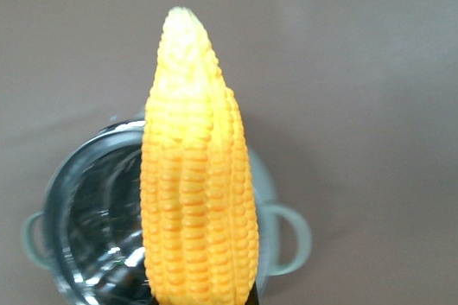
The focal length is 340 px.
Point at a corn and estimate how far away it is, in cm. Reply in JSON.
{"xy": [197, 196], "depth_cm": 11.7}
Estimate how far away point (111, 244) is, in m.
0.418
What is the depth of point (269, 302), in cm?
46.6
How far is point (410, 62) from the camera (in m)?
0.377
